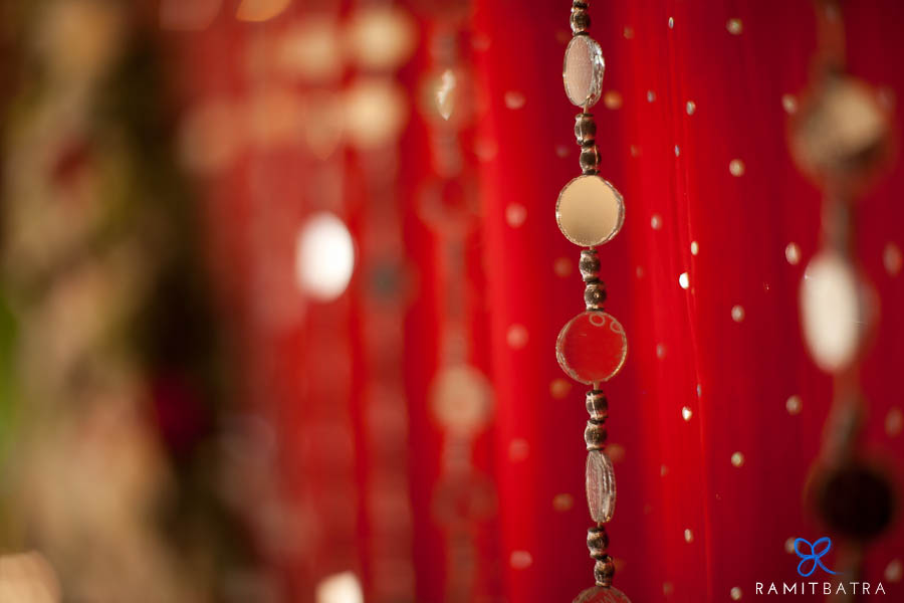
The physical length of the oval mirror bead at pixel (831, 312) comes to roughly 1.0 in.
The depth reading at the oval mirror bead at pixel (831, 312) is 8.9 in.
